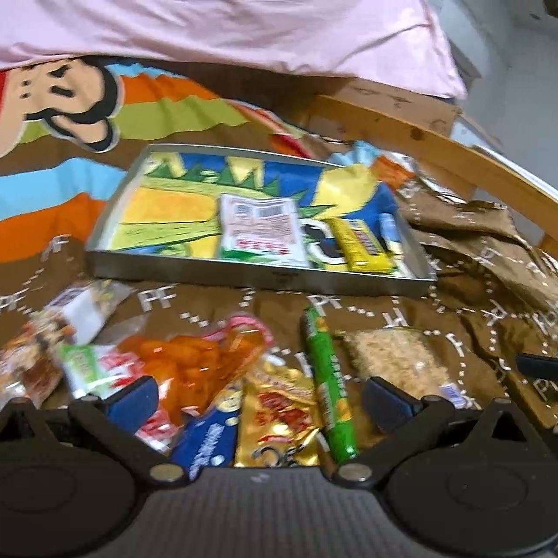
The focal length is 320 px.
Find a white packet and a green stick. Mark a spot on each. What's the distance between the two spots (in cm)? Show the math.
White packet: at (262, 229), depth ≈ 36.0 cm
Green stick: at (329, 390), depth ≈ 21.3 cm
Gap in the image plane ≈ 15.0 cm
Depth gap = 36.0 - 21.3 = 14.7 cm
Distance = √(gap in the image plane² + depth gap²) = √(15.0² + 14.7²) = 21.0 cm
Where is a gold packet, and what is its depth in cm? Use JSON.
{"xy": [280, 421], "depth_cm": 18.7}
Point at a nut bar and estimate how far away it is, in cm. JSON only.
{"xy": [27, 364], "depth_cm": 14.6}
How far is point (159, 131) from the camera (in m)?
0.439
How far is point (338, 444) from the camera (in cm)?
18.6
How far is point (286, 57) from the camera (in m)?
0.540
